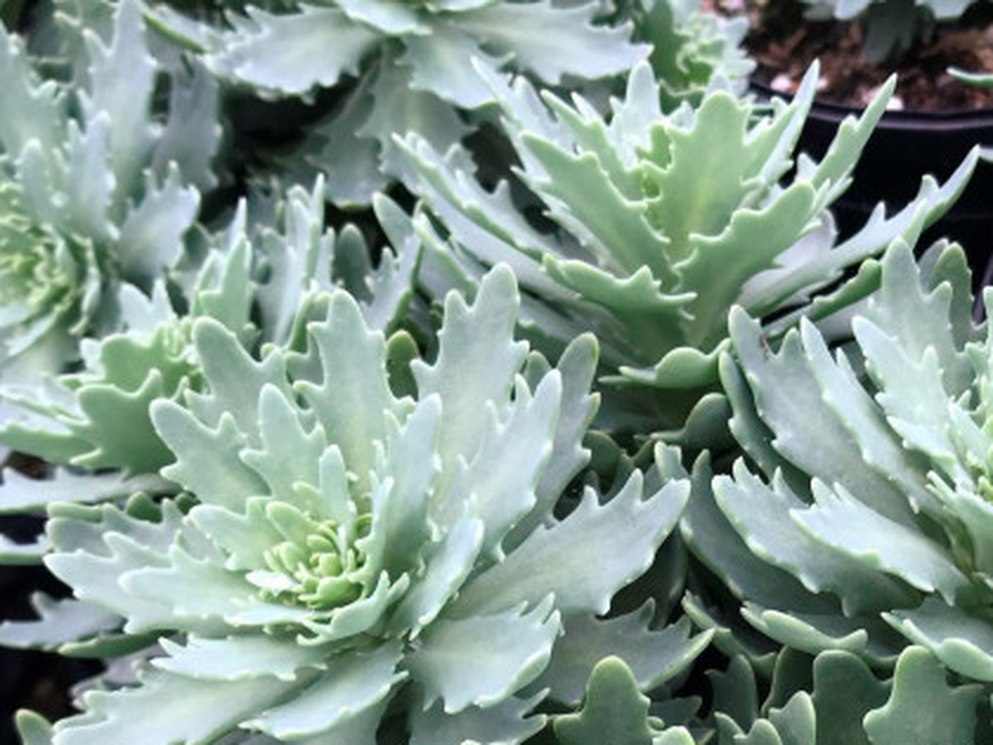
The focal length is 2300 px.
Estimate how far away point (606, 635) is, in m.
0.446
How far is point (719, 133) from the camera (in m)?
0.452
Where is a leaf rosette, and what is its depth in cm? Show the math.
Pixel: (358, 564)
Edges: (60, 729), (589, 417)
Size in pixels = sqrt((589 - 60)^2 + (729 - 417)^2) = 614 px
Actual size: about 11.5 cm
Depth = focal length * actual size / size in pixels = 2300 * 11.5 / 614 = 43.1 cm
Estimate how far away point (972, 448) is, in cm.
42.2
